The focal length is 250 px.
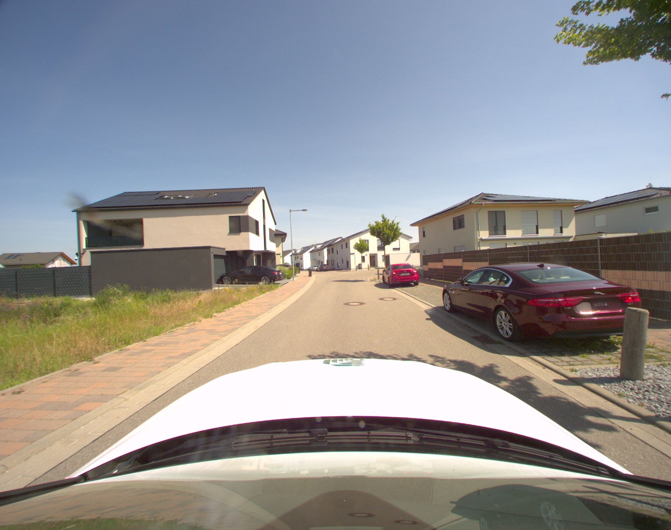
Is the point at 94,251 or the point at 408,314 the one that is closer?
the point at 408,314

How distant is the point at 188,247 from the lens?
20250 millimetres

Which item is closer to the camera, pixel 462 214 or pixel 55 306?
pixel 55 306

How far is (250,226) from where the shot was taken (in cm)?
2090

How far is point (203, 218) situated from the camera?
2031cm

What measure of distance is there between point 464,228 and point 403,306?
16669 millimetres

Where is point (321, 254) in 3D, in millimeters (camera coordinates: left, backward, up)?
(5575, -74980, 2578)

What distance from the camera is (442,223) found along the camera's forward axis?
2578 cm

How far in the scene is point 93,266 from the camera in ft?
57.6

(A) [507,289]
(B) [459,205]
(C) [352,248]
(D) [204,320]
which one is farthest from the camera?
(C) [352,248]

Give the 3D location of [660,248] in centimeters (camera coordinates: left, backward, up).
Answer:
(-670, -526, 31)

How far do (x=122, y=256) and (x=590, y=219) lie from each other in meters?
44.7

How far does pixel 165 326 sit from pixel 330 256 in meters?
57.0

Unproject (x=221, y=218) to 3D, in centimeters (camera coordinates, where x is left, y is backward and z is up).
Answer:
(962, -2031, 357)

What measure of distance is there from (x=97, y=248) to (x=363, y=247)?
3044cm

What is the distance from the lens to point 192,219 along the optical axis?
2024 cm

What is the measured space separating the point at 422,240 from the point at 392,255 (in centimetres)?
1454

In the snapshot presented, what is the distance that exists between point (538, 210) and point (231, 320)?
26.0 m

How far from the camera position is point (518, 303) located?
173 inches

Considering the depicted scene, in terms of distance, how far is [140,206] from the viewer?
2036 centimetres

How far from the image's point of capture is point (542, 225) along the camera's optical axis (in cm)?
2191

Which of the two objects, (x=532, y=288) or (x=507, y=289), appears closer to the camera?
(x=532, y=288)

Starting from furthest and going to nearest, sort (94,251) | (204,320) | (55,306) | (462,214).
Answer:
(462,214) → (94,251) → (55,306) → (204,320)
